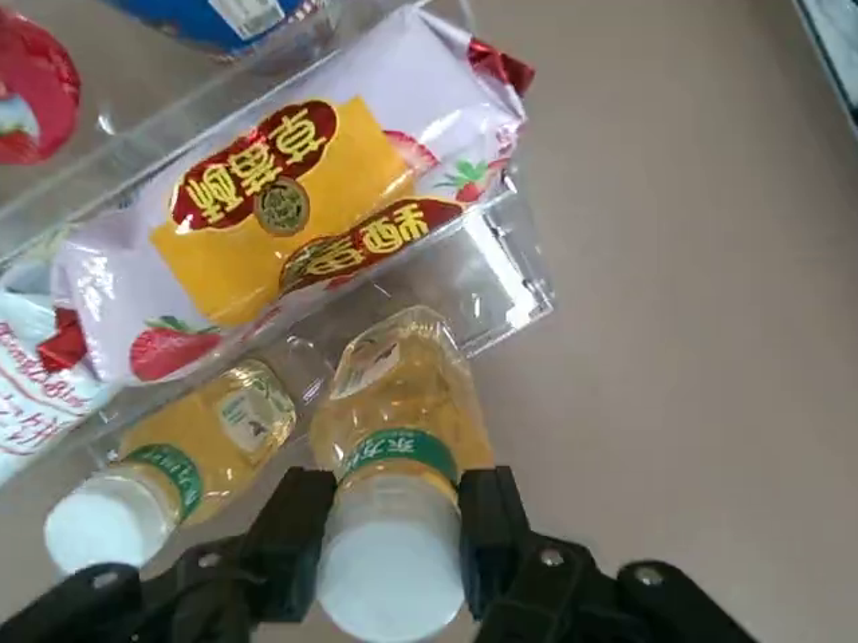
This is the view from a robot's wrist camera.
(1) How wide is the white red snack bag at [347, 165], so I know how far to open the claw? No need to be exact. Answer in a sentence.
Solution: That'd be about 3 inches.
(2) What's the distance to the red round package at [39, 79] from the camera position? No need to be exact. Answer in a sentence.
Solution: It's about 6 inches away.
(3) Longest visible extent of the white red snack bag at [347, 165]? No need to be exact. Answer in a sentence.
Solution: It's about 6 inches long.
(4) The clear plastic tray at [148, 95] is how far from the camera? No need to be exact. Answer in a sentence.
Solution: It's about 13 inches away.
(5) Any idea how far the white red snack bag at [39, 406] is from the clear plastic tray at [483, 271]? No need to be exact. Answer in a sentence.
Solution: They're about 10 inches apart.
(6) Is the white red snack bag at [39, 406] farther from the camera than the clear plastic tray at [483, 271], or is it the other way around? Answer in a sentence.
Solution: The clear plastic tray is more distant.
